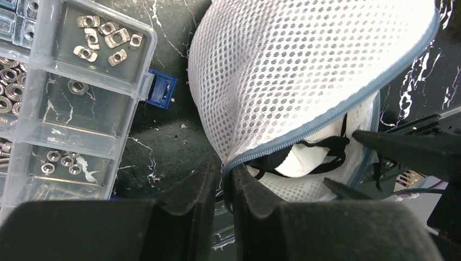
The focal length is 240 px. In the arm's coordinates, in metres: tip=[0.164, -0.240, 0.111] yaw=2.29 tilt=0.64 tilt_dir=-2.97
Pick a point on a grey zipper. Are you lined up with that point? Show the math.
Grey zipper: pixel (312, 127)
Spot straight below the gripper: (189, 120)
Offset right in the image ~ 0.028 m
Offset up in the image ~ 0.034 m (as if seen from straight overhead; perspective puts the point's pixel below the landing spot)
Image right, in the arm's axes = (cos(yaw), sin(yaw)) = (cos(2.29), sin(2.29)) = (-0.659, 0.752)
Image up, in the arm's axes = (-sin(yaw), cos(yaw)) = (-0.752, -0.659)
Move = offset right * image right + offset up * image up = 0.028 * (-0.659, 0.752) + 0.034 * (-0.752, -0.659) = (-0.044, -0.001) m
Goal = tip + move = (0.164, -0.240) + (-0.044, -0.001) = (0.120, -0.241) m
Distance to move = sqrt((-0.044)**2 + (-0.001)**2) = 0.044 m
Lined up (within 0.02 m)? 0.044 >= 0.02, so no
